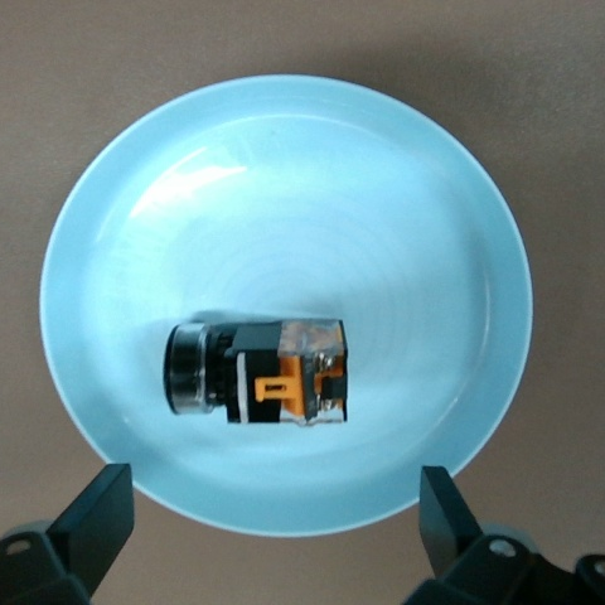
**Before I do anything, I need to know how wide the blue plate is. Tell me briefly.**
About 18.3 centimetres across.

